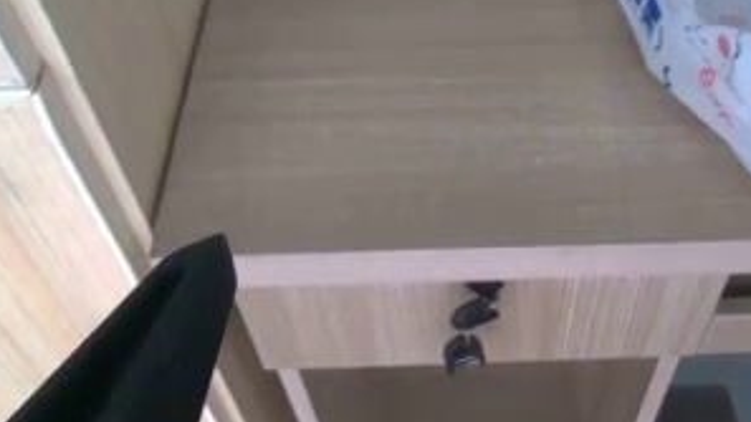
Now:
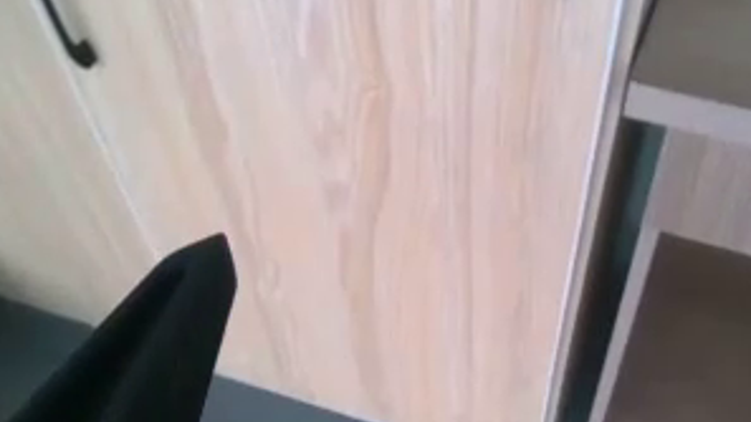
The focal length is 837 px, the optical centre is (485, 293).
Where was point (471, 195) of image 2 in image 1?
hidden
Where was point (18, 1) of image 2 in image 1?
out of view
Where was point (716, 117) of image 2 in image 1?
[260, 267]
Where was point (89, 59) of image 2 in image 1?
out of view
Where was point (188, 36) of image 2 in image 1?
out of view
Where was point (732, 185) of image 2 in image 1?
[327, 314]
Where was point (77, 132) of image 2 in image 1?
out of view
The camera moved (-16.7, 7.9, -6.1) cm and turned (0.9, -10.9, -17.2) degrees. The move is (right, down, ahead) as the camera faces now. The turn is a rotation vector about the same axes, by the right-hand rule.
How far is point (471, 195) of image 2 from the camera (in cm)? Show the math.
Same point in image 1: hidden, so can't triangulate
Depth by eye ≈ 63.8 cm
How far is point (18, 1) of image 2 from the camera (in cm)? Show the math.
Same point in image 1: out of view, so can't triangulate
Depth by eye ≈ 61.2 cm
